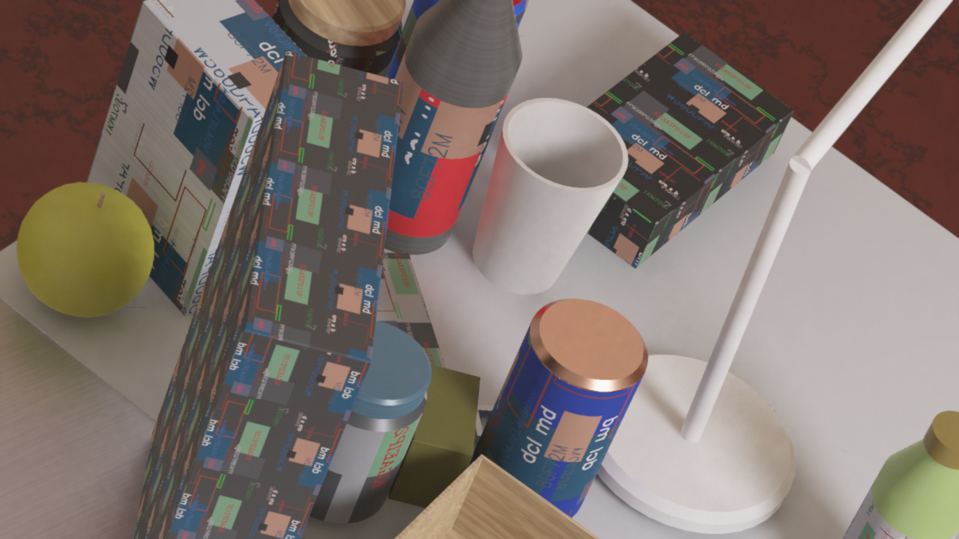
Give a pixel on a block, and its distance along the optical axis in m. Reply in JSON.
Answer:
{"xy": [439, 439], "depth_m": 2.038}

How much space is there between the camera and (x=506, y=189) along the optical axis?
7.071 ft

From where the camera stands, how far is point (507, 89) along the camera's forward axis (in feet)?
6.99

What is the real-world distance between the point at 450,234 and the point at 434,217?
0.04 metres

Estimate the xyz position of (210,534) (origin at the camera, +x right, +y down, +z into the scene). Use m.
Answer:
(-0.128, 0.126, 1.811)

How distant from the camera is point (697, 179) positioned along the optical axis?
226.3 centimetres

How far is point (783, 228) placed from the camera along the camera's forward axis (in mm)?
1965

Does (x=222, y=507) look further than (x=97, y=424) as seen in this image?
No

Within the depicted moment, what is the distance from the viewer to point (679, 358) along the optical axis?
2.18 m

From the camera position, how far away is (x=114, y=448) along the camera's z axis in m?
2.04

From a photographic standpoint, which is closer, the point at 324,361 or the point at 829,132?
the point at 324,361

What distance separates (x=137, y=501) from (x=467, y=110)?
11.59 inches

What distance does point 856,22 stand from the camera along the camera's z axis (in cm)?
381.8

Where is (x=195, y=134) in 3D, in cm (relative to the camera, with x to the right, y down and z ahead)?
(-15.3, -7.3, 205.3)

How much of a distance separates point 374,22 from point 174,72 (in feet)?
0.54

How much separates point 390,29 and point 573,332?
25.4 cm

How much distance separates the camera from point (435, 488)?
80.98 inches

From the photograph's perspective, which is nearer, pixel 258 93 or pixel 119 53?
pixel 258 93

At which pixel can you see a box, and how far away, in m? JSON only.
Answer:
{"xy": [681, 144], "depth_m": 2.281}
